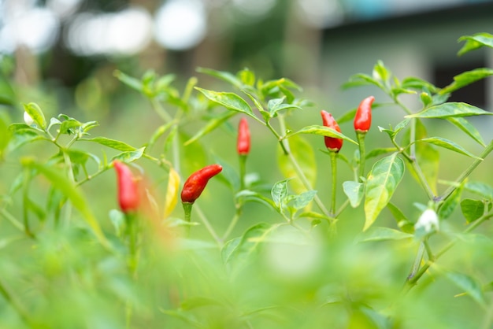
Q: In this picture, how far from the camera is the thin plant stem at (333, 181)?
1) 337 millimetres 2) 487 millimetres
A: 2
Q: Please work out how wide the red chili pepper at (127, 188) is.
A: 9 millimetres
Q: Looking at this picture, how long is the thin plant stem at (333, 181)?
1) 23 millimetres 2) 33 millimetres
A: 2
Q: Along its longest axis, how long is the red chili pepper at (127, 188)?
1) 3 millimetres 2) 7 millimetres 3) 12 millimetres 4) 23 millimetres
A: 4
